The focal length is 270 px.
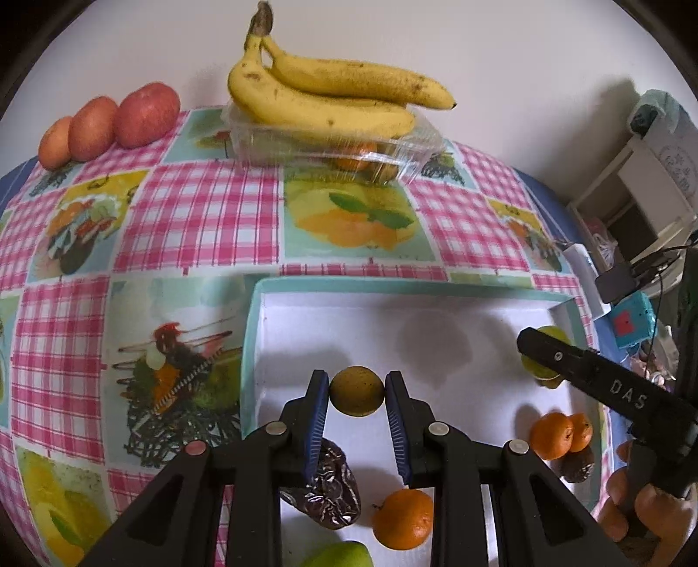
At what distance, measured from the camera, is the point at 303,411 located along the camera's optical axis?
3.44 inches

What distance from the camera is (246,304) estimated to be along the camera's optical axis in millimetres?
148

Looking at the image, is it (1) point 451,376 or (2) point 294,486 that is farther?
(1) point 451,376

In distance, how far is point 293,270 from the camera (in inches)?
6.36

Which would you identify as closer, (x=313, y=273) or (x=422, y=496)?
(x=422, y=496)

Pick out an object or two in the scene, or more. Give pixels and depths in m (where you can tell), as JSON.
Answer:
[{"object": "small yellow-brown fruit", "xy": [357, 391], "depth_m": 0.109}, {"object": "shallow white-floored box", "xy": [251, 332], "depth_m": 0.117}, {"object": "clear plastic tray", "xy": [332, 151]}, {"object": "checked pink tablecloth", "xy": [196, 218], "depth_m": 0.158}, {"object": "wrinkled dark date", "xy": [332, 489], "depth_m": 0.096}, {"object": "mandarin", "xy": [402, 519], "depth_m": 0.093}]

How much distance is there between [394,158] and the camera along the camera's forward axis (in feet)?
0.63

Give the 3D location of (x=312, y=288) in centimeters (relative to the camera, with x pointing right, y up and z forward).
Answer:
(-2.2, 1.0, 13.8)

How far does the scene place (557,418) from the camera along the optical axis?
14.6 cm

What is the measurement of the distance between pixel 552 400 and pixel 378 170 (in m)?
0.26

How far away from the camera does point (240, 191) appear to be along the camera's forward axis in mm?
180

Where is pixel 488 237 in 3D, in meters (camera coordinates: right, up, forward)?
(0.134, 0.069, 0.236)

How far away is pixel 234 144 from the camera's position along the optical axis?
164 mm

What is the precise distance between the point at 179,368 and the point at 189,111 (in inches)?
12.17

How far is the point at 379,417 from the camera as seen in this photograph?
0.14 m

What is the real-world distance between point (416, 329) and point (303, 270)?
81mm

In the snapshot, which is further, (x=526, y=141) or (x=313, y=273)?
(x=526, y=141)

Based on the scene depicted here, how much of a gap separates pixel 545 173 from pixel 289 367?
586mm
